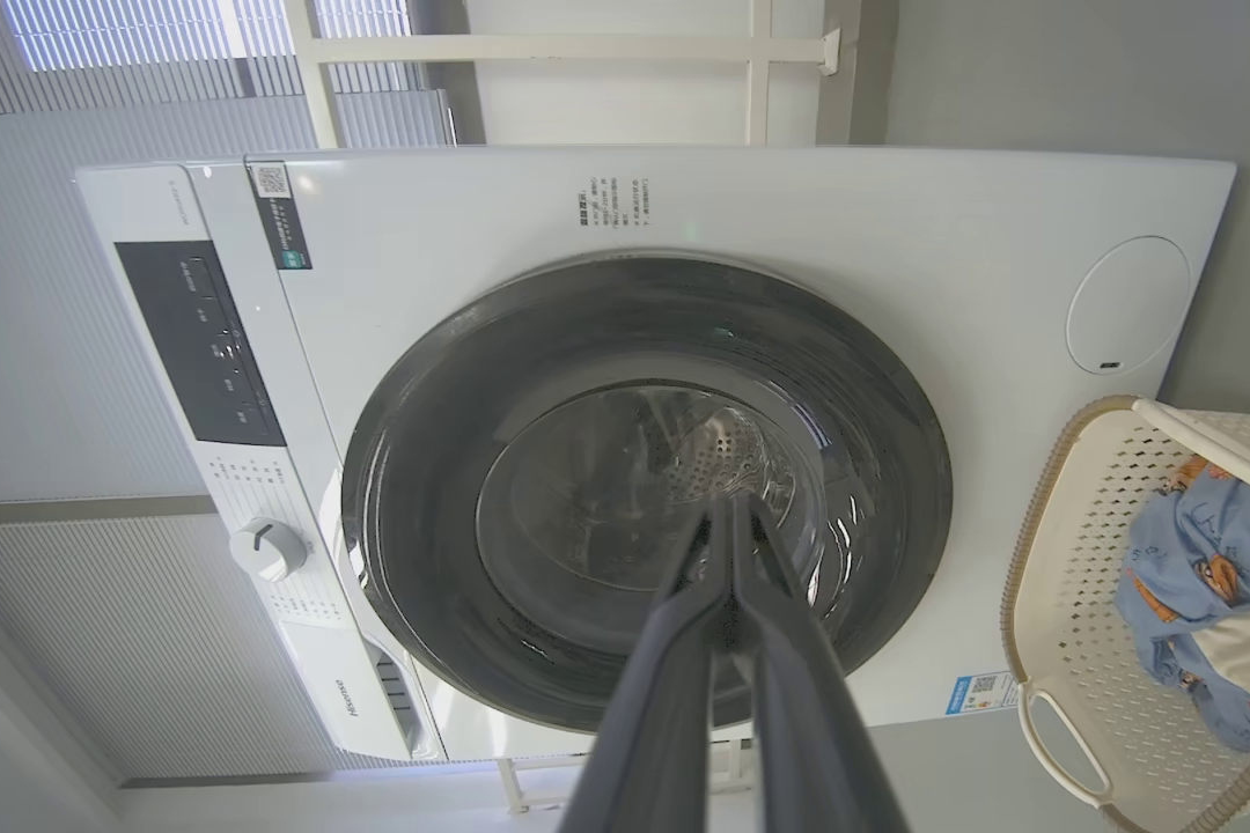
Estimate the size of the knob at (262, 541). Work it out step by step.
Real span ≈ 5.2 cm
Opposite edges: (248, 521), (288, 577)
Span in pixels = √((288 - 248)² + (577 - 521)²) = 69 px
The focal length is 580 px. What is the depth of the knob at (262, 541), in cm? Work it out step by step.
Distance from the camera = focal length · real span / span in pixels = 580 · 5.2 / 69 = 43.7 cm
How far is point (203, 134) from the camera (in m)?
1.240
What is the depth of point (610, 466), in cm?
50.5
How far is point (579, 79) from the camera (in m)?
1.093
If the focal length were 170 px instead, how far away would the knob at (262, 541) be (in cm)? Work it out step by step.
Distance from the camera = focal length · real span / span in pixels = 170 · 5.2 / 69 = 12.8 cm
